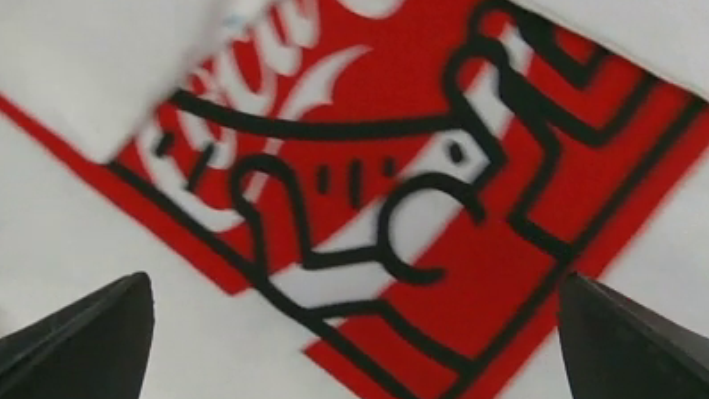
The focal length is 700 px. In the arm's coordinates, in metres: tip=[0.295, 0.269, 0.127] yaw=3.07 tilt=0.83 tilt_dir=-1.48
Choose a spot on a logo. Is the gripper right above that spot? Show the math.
Logo: at (407, 152)
Spot straight below the gripper: (409, 239)
Gap right in the image ≈ 0.000 m
Gap up in the image ≈ 0.032 m
Image right, in the arm's axes = (cos(yaw), sin(yaw)) = (cos(3.07), sin(3.07)) = (-0.997, 0.072)
Image up, in the arm's axes = (-sin(yaw), cos(yaw)) = (-0.072, -0.997)
Move = gap right · image right + gap up · image up = 0.000 · (-0.997, 0.072) + 0.032 · (-0.072, -0.997) = (-0.002, -0.032) m
Target = tip + move = (0.295, 0.269) + (-0.002, -0.032) = (0.293, 0.237) m
Distance to move = √((-0.002)² + (-0.032)²) = 0.032 m
Lined up (within 0.02 m)? 0.032 ≥ 0.02, so no
